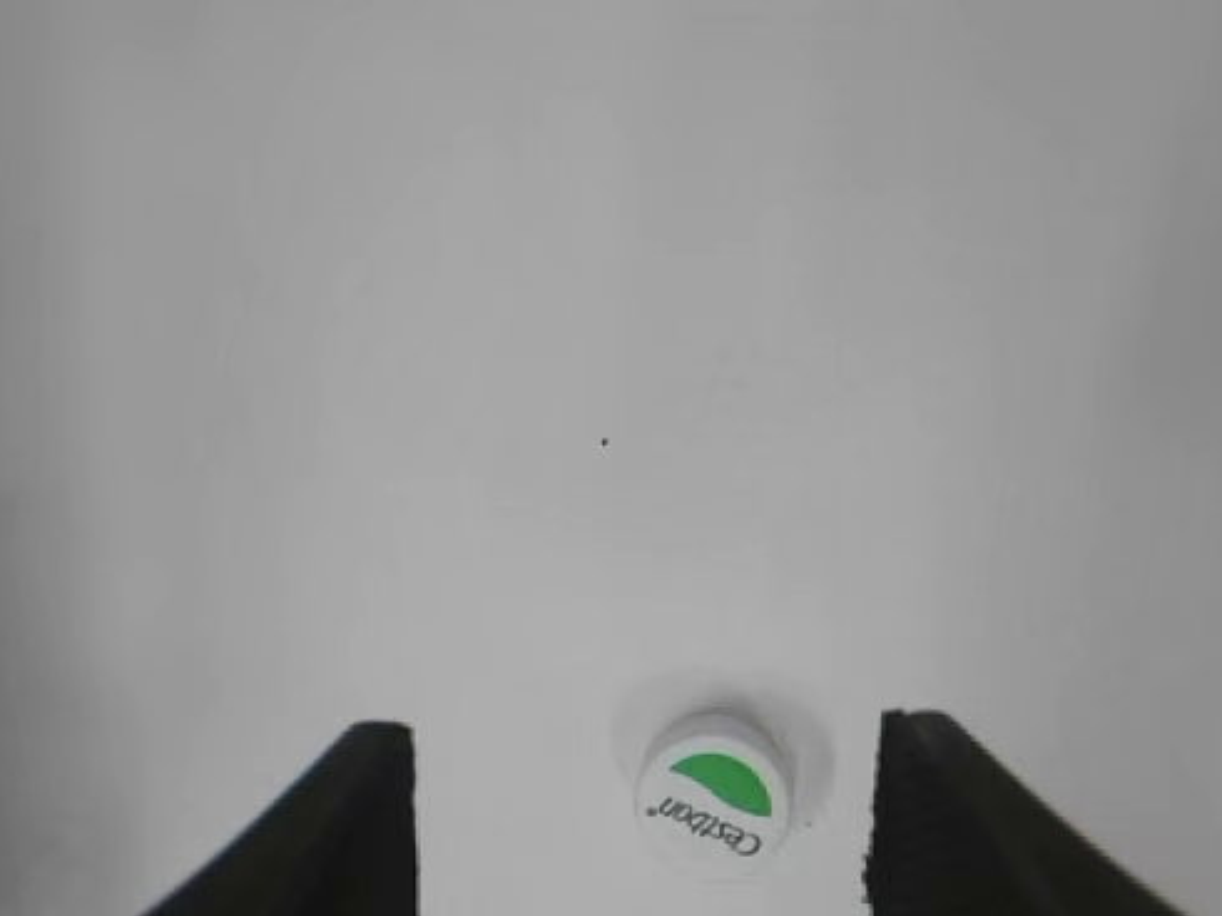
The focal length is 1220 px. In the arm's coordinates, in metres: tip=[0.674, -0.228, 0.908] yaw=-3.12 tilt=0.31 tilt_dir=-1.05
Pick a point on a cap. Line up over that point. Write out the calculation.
Cap: pixel (715, 787)
Going straight down, the gripper lands at: (728, 582)
Error right in the image: about -0.002 m
Error up in the image: about -0.038 m
Image right, in the arm's axes = (cos(yaw), sin(yaw)) = (cos(-3.12), sin(-3.12)) = (-1.000, -0.022)
Image up, in the arm's axes = (-sin(yaw), cos(yaw)) = (0.022, -1.000)
Move = error right * image right + error up * image up = -0.002 * (-1.000, -0.022) + (-0.038) * (0.022, -1.000) = (0.001, 0.038) m
Goal = tip + move = (0.674, -0.228) + (0.001, 0.038) = (0.675, -0.190) m
Length of the move = sqrt(0.001^2 + 0.038^2) = 0.038 m
Lined up before moving (within 0.02 m)? 0.038 >= 0.02, so no
